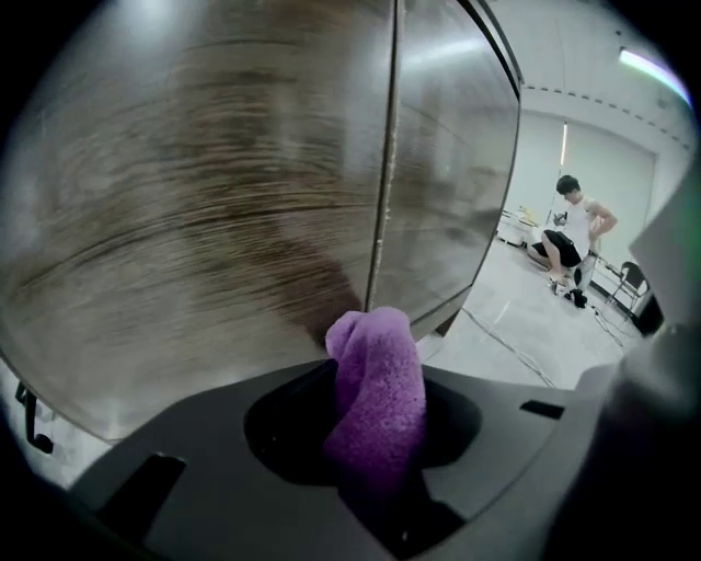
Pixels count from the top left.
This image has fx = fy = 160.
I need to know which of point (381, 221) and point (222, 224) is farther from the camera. Point (381, 221).
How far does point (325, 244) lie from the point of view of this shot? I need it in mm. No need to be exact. 100 millimeters.
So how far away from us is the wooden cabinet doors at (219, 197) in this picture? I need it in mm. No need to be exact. 56 millimeters.
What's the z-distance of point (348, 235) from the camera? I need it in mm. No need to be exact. 107 millimeters.
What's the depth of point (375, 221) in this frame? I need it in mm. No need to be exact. 114 millimeters.
